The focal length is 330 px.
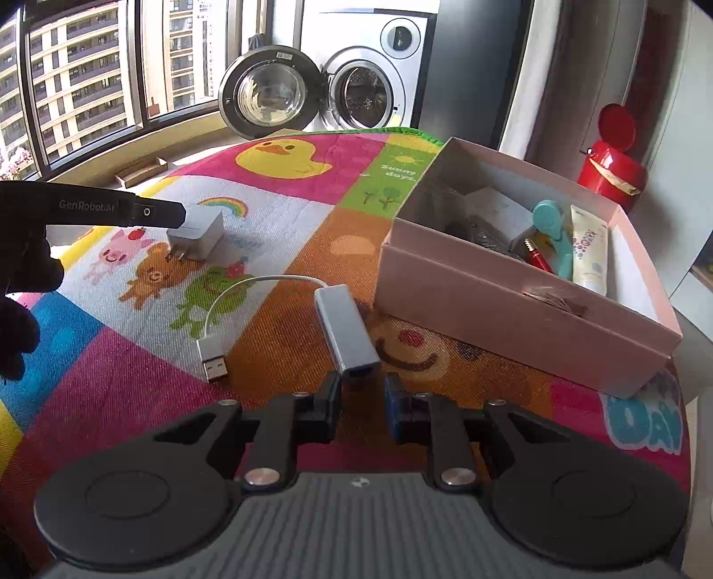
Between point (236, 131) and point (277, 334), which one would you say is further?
point (236, 131)

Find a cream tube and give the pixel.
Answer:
(588, 249)

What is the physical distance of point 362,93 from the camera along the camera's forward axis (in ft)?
4.427

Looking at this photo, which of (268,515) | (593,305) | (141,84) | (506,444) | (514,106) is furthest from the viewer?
(141,84)

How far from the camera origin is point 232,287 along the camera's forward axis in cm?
21.7

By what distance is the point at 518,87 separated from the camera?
0.865 m

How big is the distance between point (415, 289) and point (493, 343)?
60 mm

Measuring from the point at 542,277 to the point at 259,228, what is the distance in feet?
0.720

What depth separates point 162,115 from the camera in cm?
157.0

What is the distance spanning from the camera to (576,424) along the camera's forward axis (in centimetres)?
16.3

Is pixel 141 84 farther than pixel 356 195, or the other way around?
pixel 141 84

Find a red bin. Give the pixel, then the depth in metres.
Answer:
[611,156], 0.802 metres

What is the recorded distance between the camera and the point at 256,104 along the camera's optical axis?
1.388 metres

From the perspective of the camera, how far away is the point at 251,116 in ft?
4.476

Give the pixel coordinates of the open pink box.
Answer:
(512,311)

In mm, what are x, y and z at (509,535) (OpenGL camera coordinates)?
(24, -37, -39)

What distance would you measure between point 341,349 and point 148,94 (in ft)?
7.227

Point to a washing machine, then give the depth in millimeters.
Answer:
(366, 89), 1324 millimeters

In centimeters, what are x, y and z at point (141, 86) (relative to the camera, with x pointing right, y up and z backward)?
(-125.8, 122.8, -128.2)

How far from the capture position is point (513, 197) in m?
0.306

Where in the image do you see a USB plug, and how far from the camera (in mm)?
(214, 361), 174 mm

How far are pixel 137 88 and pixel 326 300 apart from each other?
6.738 feet

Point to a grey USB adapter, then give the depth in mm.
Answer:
(343, 321), 179 mm
